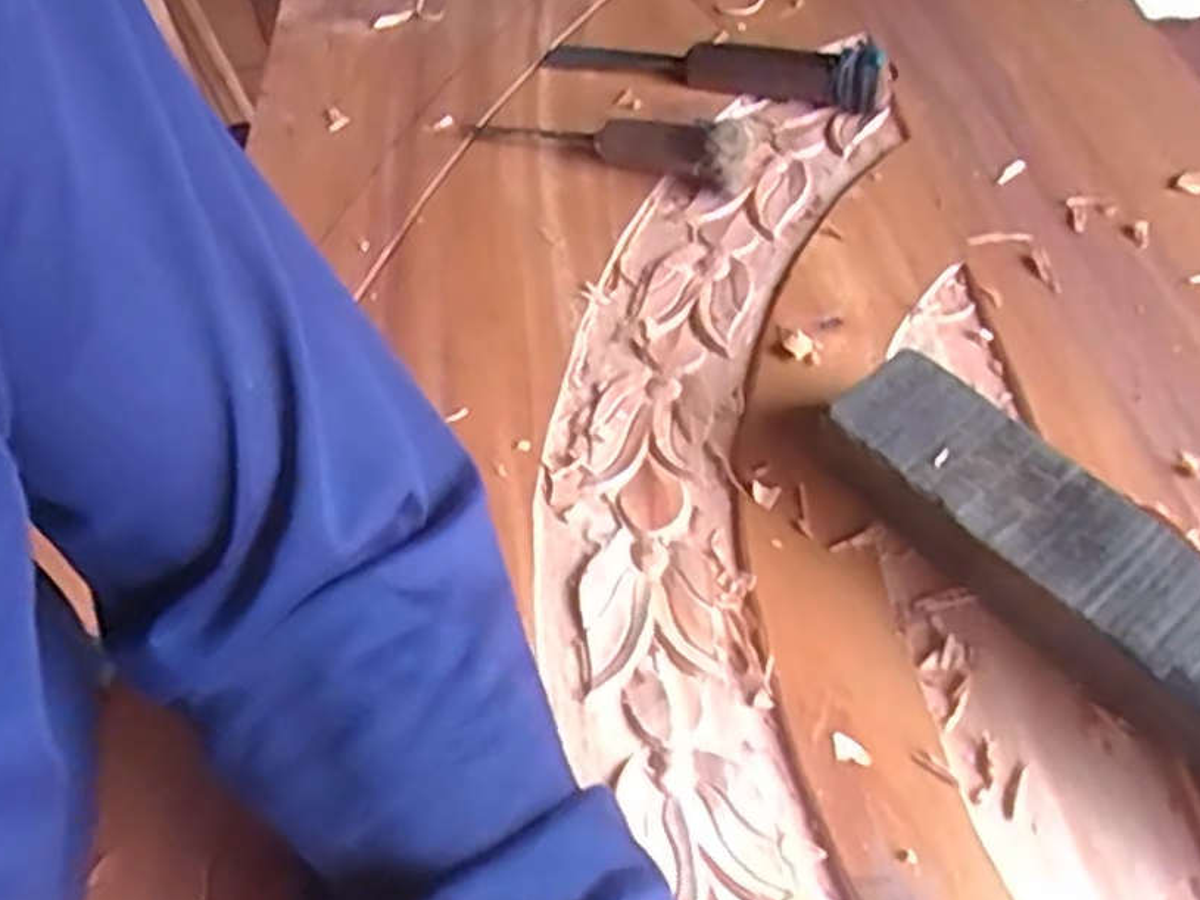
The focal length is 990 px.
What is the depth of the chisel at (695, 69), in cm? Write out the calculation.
Opposite edges: (544, 67), (889, 67)
Real size ~ 21.9 cm
Size in the image = 889 - 544 = 345 px
Depth = focal length * real size / size in the image = 990 * 21.9 / 345 = 62.8 cm
